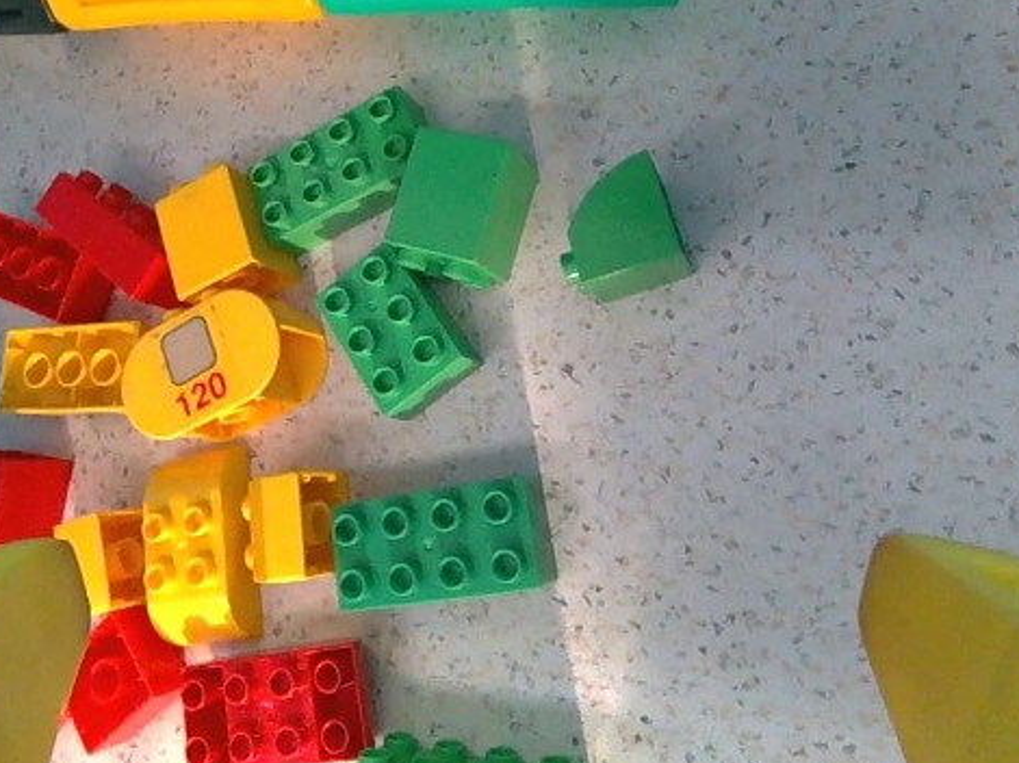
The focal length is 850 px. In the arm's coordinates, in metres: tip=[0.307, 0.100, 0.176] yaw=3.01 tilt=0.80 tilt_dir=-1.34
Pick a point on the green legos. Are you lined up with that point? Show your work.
Green legos: at (391, 328)
Where the gripper would land, going straight down: (670, 534)
Error right in the image ≈ -0.079 m
Error up in the image ≈ 0.063 m
Image right, in the arm's axes = (cos(yaw), sin(yaw)) = (cos(3.01), sin(3.01)) = (-0.991, 0.131)
Image up, in the arm's axes = (-sin(yaw), cos(yaw)) = (-0.131, -0.991)
Move = error right × image right + error up × image up = -0.079 × (-0.991, 0.131) + 0.063 × (-0.131, -0.991) = (0.070, -0.073) m
New position = tip + move = (0.307, 0.100) + (0.070, -0.073) = (0.377, 0.027) m
Length of the move = √(0.070² + (-0.073)²) = 0.101 m
Lined up (within 0.02 m)? 0.101 ≥ 0.02, so no
